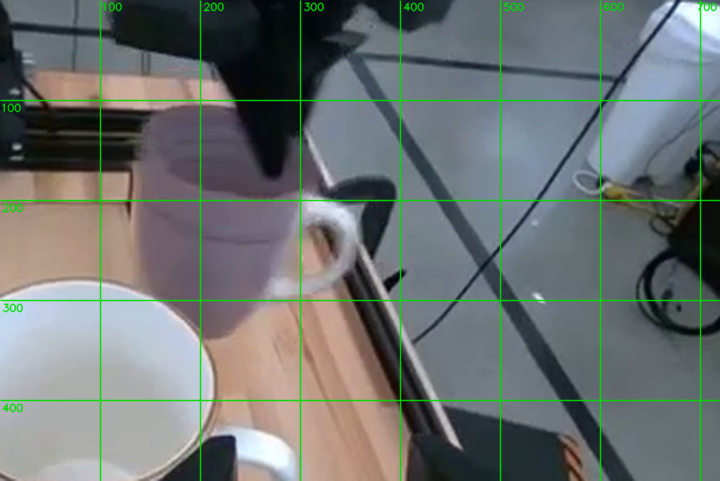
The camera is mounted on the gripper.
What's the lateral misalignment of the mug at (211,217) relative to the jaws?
From here, 3.6 cm to the left.
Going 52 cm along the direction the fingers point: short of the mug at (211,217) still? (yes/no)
No.
